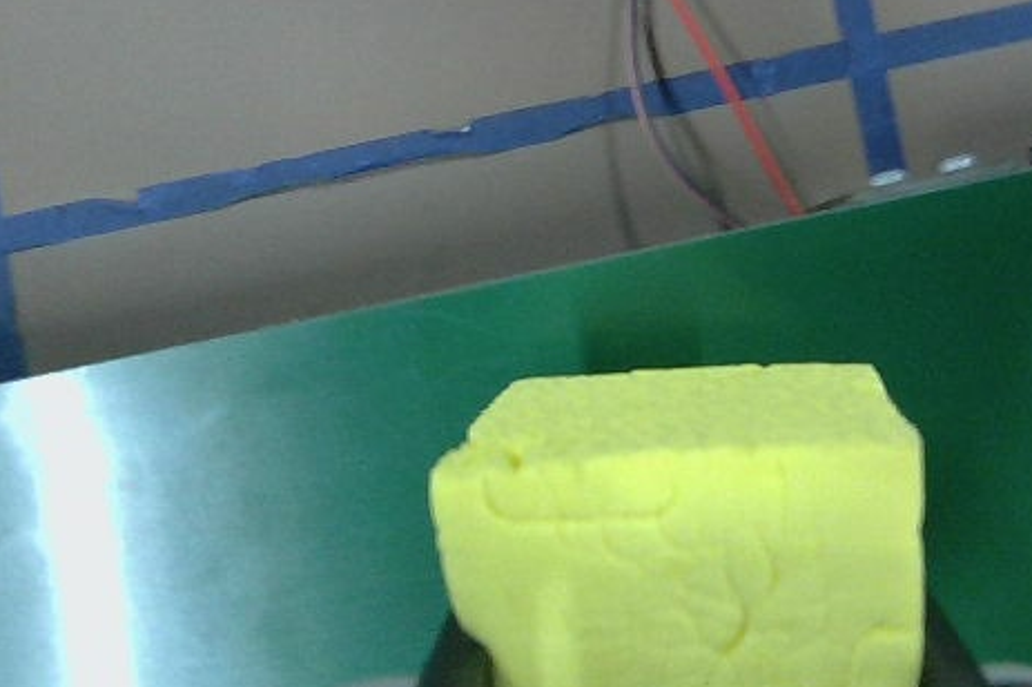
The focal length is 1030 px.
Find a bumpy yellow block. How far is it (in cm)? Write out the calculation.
Position in the image: (683, 560)
Endpoints: (444, 569), (921, 569)
Apparent size = 921 - 444 = 477 px
Actual size ≈ 5.9 cm
Distance = focal length · actual size / apparent size = 1030 · 5.9 / 477 = 12.7 cm
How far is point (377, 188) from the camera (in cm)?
27.5
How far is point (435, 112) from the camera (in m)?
0.275
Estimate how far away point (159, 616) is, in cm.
20.1
